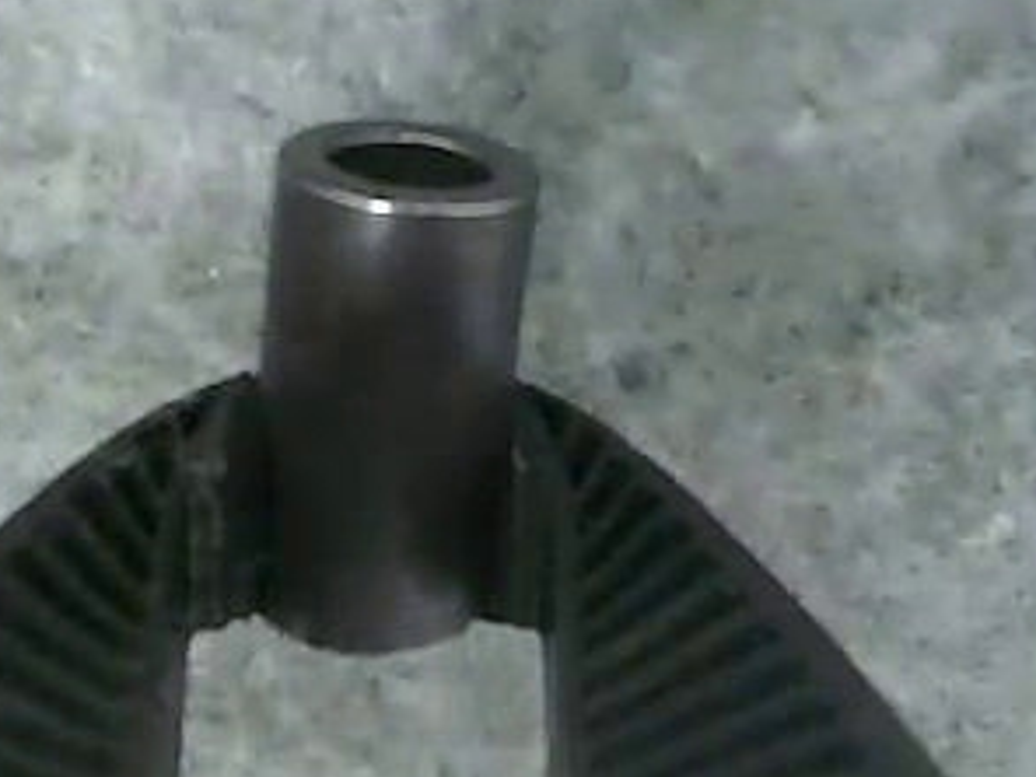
Verify: width of the sleeve > 1.9in?
No

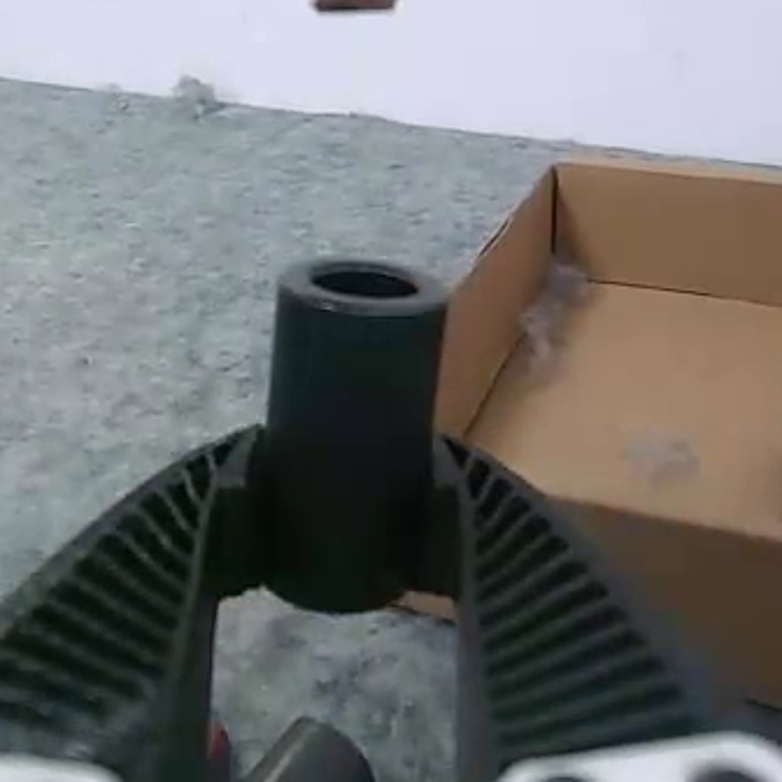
Verify: width of the black sleeve > 0.3in?
Yes

